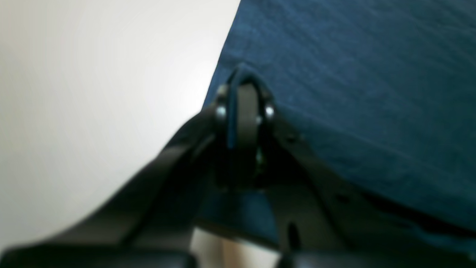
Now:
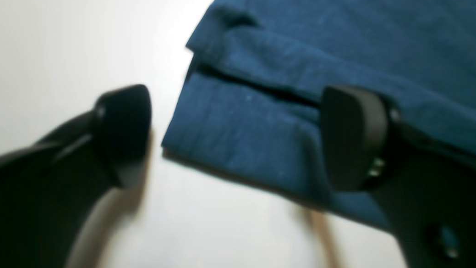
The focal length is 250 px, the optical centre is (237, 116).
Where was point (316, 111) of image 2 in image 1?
hidden
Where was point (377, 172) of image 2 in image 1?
on the gripper
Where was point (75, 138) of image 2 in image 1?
on the gripper
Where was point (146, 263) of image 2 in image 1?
out of view
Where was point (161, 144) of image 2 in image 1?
hidden
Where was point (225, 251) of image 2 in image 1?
out of view
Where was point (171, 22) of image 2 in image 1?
[174, 108]
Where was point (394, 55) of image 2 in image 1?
[351, 123]
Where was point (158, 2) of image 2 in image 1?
[164, 93]
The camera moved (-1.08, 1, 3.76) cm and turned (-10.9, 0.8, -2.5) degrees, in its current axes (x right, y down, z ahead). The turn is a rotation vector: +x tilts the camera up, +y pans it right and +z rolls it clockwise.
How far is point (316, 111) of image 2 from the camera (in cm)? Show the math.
In image 1: hidden, so can't triangulate
Depth by eye ≈ 13.5 cm
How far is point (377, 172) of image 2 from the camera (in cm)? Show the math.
In image 1: it moves with the camera, so can't triangulate
Depth by eye ≈ 7.3 cm
